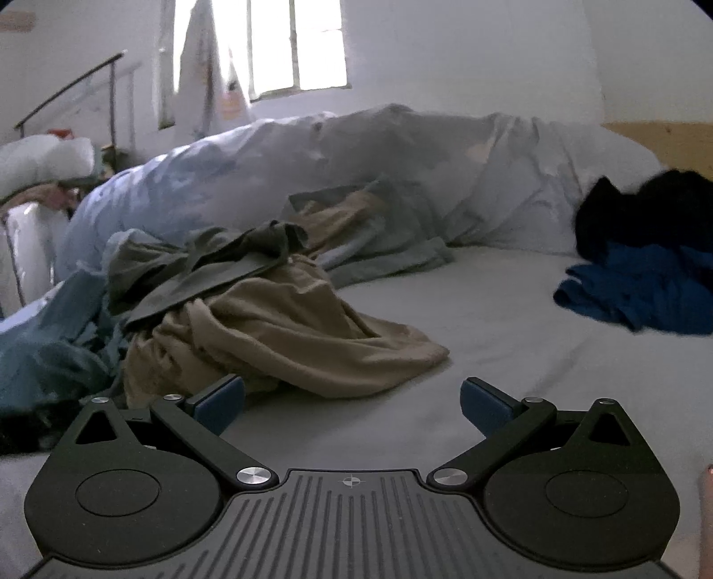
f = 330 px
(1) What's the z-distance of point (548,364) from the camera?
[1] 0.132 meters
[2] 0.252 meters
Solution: 2
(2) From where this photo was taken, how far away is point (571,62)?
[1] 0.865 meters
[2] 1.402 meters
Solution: 1
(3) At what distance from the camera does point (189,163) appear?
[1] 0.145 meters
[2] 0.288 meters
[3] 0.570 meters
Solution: 3
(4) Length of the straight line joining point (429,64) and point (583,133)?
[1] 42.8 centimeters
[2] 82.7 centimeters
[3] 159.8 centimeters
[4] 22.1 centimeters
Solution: 2
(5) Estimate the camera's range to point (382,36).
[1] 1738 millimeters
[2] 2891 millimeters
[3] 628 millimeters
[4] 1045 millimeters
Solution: 4
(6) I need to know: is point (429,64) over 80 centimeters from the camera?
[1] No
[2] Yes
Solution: 2
